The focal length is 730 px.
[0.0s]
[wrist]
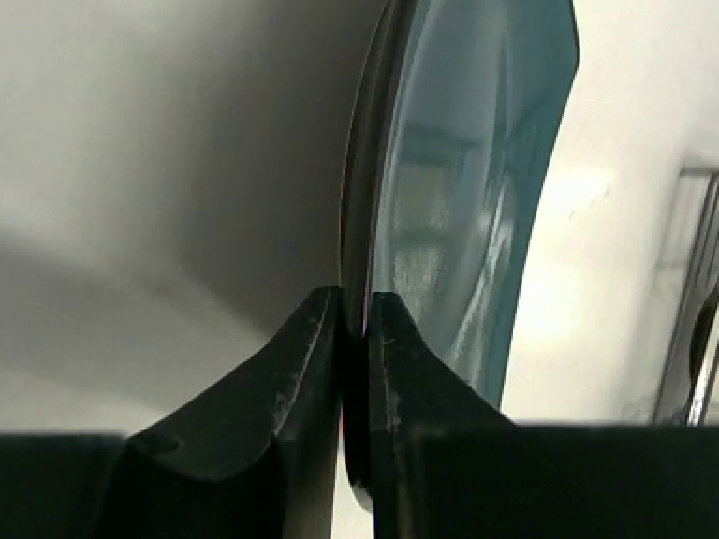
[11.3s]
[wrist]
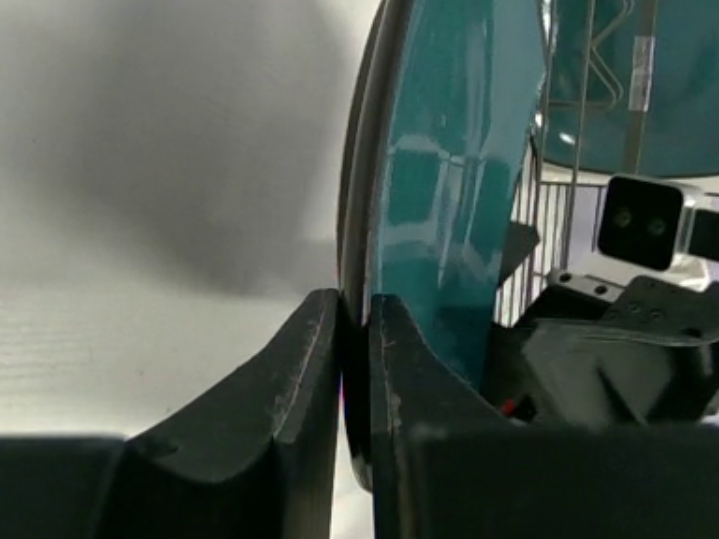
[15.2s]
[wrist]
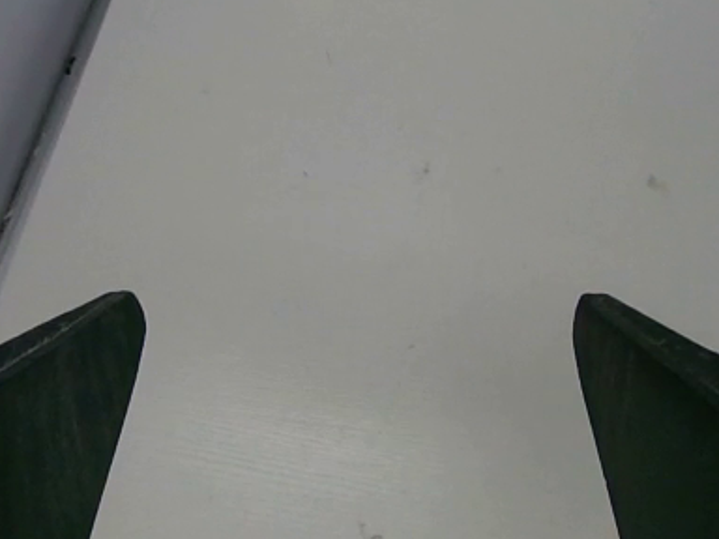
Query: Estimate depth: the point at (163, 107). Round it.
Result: 0.58 m from the camera.
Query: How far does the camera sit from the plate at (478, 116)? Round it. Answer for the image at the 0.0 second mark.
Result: Roughly 0.18 m from the viewpoint.
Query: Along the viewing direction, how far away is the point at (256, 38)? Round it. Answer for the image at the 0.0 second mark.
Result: The camera is 0.18 m from the point at (256, 38).
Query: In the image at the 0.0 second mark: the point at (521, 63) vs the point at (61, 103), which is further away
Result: The point at (521, 63), it's more distant.
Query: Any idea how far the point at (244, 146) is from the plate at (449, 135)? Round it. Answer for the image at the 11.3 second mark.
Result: roughly 0.15 m
